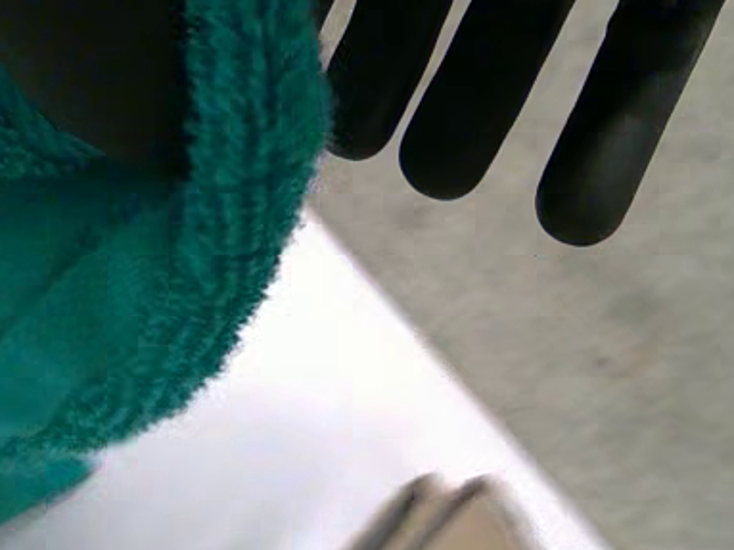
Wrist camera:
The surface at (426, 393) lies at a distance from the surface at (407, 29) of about 20 in.
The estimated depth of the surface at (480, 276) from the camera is 27 in.
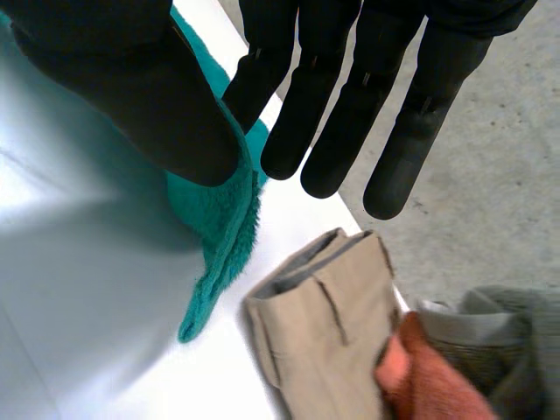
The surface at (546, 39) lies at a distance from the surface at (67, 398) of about 26 in.
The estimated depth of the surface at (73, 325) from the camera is 6 in.
